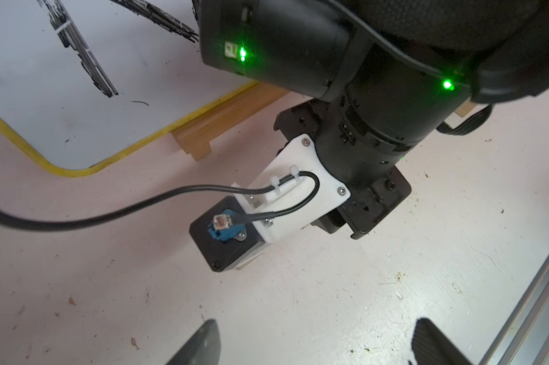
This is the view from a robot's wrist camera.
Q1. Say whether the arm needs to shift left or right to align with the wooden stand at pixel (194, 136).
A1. Left.

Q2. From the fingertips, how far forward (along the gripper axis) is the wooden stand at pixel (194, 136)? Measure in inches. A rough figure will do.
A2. About 7 in.

